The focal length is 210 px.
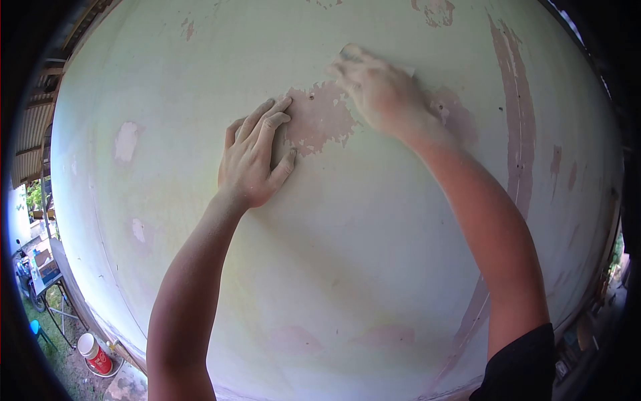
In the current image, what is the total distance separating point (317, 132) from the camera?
0.296 meters

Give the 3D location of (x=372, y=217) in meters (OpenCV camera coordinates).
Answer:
(0.078, 0.018, 0.327)

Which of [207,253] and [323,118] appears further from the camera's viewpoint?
[323,118]

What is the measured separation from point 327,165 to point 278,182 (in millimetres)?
78

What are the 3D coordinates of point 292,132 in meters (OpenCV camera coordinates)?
(-0.049, -0.113, 0.298)

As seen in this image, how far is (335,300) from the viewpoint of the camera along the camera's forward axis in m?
0.368

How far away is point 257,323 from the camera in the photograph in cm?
39.1

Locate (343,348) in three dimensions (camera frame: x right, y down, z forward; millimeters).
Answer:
(47, 346, 413)

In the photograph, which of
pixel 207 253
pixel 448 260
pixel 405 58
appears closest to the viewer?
pixel 207 253

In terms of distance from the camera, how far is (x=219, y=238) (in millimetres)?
239

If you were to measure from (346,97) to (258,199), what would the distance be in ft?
0.667

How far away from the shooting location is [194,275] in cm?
19.8

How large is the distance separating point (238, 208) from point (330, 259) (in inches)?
6.84

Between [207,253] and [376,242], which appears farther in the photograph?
[376,242]

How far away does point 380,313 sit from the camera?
0.376 metres

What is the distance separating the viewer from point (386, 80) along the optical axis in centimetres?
20.3

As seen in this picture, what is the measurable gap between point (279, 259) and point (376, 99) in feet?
0.966

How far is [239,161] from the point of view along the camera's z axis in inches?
10.75

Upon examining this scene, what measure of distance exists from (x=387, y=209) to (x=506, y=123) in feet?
1.081

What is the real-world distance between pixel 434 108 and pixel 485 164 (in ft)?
0.493

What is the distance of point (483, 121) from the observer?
0.276 metres

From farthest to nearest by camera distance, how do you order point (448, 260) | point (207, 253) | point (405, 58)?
point (448, 260)
point (405, 58)
point (207, 253)
